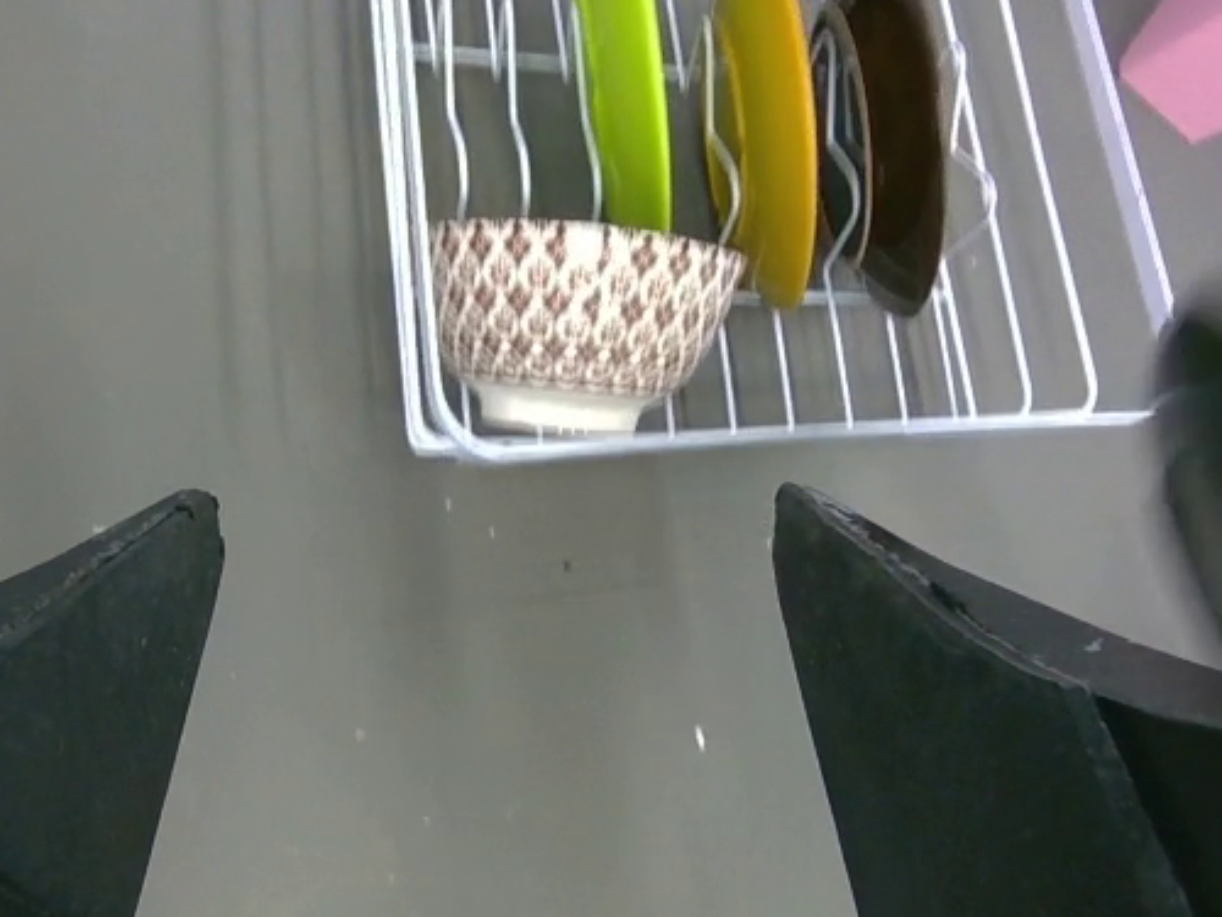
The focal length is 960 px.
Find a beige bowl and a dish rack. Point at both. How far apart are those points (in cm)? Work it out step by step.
Beige bowl: at (568, 324), depth ≈ 28.3 cm
Dish rack: at (1030, 338), depth ≈ 50.2 cm
Offset across the image ≈ 26.4 cm
Depth offset = 50.2 − 28.3 = 21.9 cm
Distance = √(offset across the image² + depth offset²) = √(26.4² + 21.9²) = 34.3 cm
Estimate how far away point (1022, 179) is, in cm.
52.8
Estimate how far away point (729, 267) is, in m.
0.298
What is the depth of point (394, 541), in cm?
37.2
